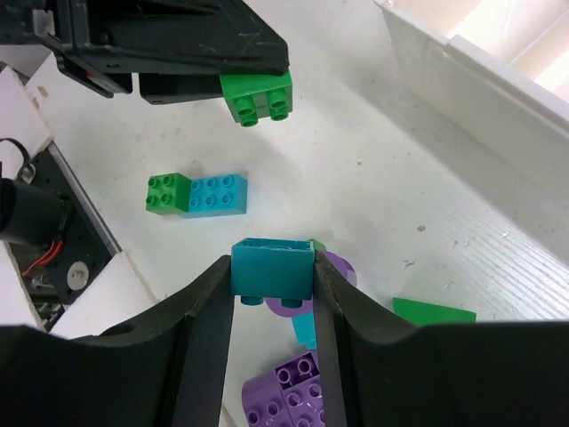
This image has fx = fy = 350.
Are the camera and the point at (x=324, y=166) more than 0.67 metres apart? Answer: no
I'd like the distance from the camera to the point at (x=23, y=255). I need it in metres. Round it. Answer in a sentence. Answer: The estimated depth of the point at (x=23, y=255) from the camera is 0.41 metres.
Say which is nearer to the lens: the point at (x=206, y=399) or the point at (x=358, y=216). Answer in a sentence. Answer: Of the point at (x=206, y=399) and the point at (x=358, y=216), nearest the camera position is the point at (x=206, y=399).
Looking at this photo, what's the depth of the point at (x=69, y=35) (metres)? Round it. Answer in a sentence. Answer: From the lens, the point at (x=69, y=35) is about 0.13 metres away.
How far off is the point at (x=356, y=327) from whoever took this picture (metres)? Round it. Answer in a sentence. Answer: The picture puts the point at (x=356, y=327) at a depth of 0.07 metres.
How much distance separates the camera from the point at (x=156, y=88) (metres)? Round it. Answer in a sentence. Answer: From the viewpoint of this photo, the point at (x=156, y=88) is 0.19 metres away.
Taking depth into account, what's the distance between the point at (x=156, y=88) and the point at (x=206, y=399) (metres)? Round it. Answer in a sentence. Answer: The direct distance between the point at (x=156, y=88) and the point at (x=206, y=399) works out to 0.16 metres.
